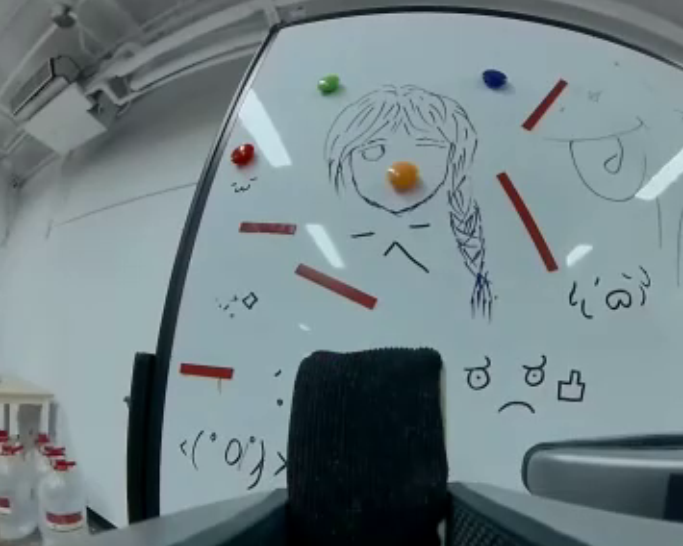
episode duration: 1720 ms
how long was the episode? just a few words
1720 ms
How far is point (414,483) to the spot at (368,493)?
0.014m.
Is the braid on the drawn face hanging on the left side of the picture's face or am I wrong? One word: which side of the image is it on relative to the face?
Right
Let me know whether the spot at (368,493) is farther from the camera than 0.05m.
Yes.
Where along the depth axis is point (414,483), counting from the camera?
0.066m.
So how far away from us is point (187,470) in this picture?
0.221m.
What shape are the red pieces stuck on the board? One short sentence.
They are thin, straight rectangular strips.
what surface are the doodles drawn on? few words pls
a whiteboard
